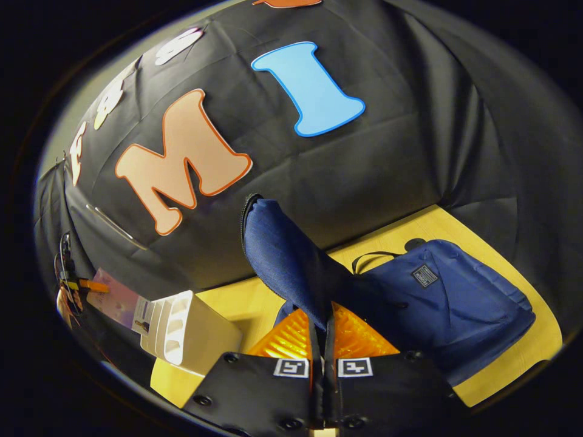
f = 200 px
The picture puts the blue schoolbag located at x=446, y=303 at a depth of 194mm.
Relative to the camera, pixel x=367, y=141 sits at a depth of 401mm.
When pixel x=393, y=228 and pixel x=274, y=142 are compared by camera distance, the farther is pixel x=393, y=228.
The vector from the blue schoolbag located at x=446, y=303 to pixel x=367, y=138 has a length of 420mm.
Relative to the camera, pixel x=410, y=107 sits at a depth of 339mm.
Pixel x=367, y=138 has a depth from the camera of 396mm.
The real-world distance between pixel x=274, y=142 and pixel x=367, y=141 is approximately 216mm.
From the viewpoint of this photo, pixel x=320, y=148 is 422mm away.
